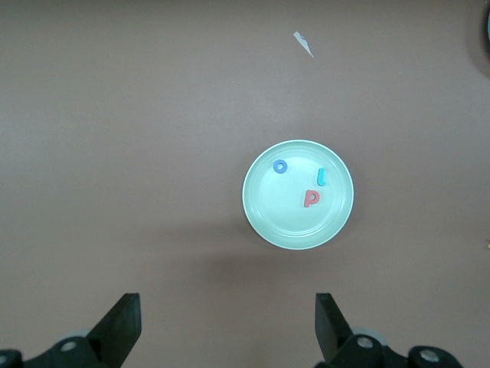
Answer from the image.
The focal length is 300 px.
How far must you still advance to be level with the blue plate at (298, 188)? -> 38.7 centimetres.
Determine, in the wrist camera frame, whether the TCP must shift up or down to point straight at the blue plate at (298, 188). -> Up in the wrist-cam view.
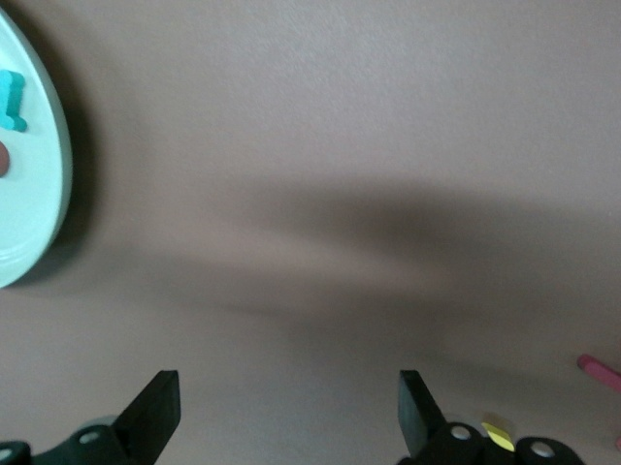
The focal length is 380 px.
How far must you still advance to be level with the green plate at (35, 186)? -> 7.3 centimetres.
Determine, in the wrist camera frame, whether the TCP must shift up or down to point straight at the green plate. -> Up in the wrist-cam view.
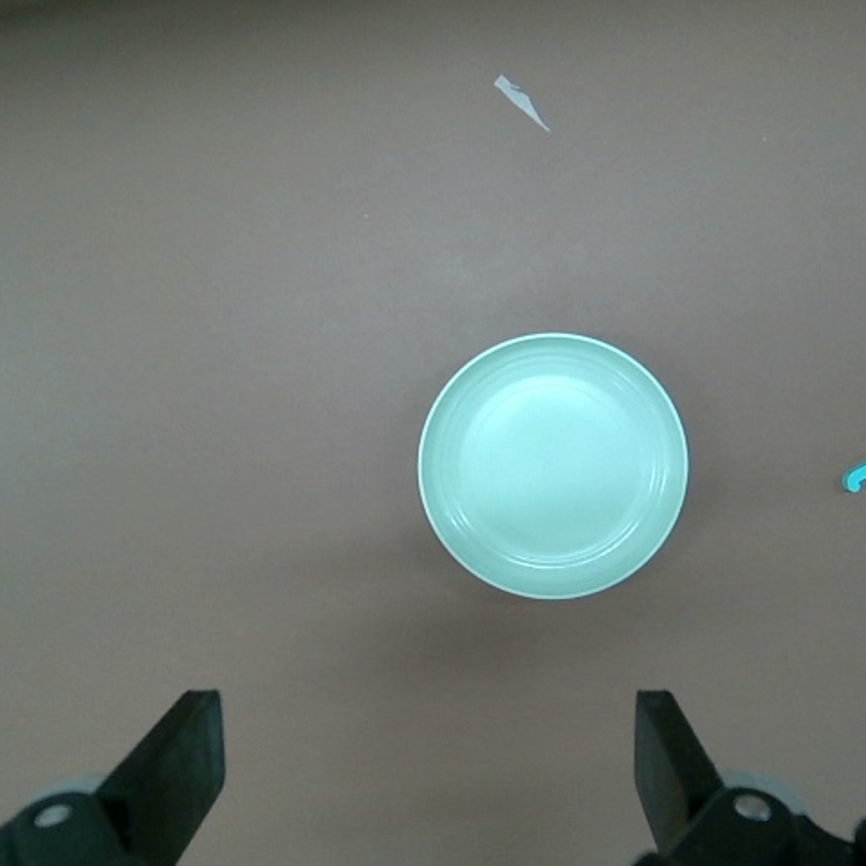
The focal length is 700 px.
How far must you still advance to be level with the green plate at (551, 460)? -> 37.1 centimetres.
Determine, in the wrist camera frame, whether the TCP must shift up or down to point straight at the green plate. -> Up in the wrist-cam view.
